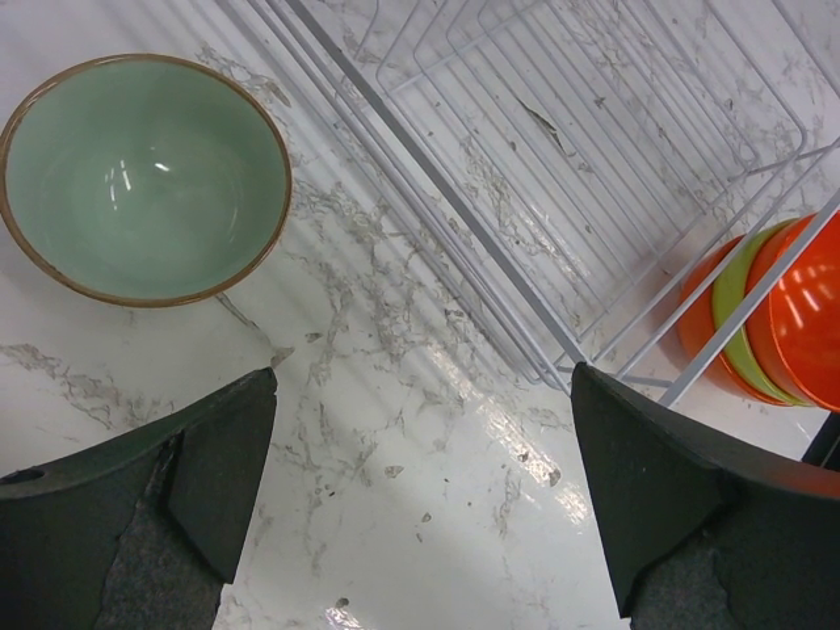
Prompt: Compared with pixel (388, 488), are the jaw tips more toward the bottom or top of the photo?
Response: The jaw tips are nearer the top of the photo than pixel (388, 488).

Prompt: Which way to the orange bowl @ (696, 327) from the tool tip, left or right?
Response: Easy: right.

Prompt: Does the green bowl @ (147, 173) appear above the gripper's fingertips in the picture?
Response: Yes.

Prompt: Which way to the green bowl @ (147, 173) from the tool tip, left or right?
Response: Easy: left.

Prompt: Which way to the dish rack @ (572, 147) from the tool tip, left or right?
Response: Easy: right.

